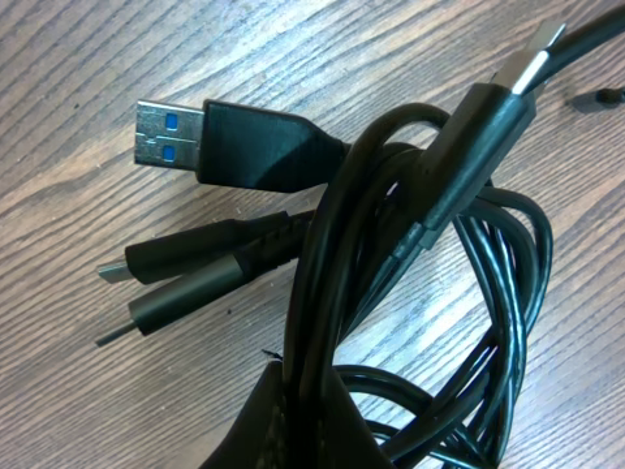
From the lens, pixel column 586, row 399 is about 25.9cm away.
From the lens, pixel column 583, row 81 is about 21.6cm away.
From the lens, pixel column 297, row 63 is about 20.1cm away.
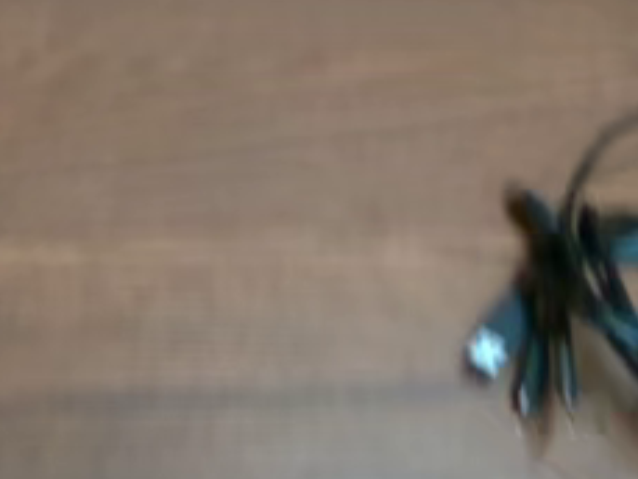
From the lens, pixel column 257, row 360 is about 33.7cm away.
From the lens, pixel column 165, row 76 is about 43.8cm away.
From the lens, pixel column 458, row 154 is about 42.5cm away.
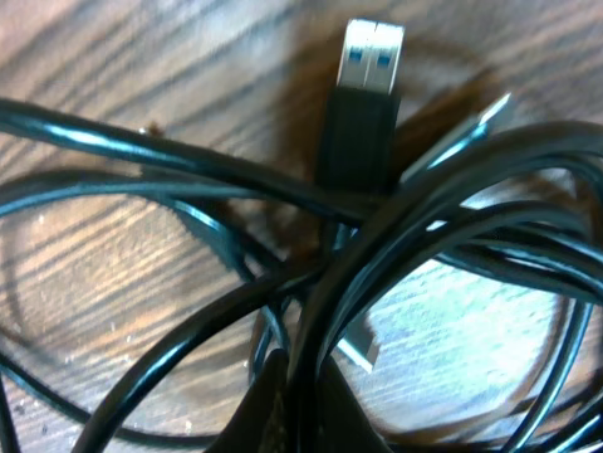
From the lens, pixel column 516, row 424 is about 13.7cm away.
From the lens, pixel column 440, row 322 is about 12.1cm away.
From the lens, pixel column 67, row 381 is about 15.2cm away.
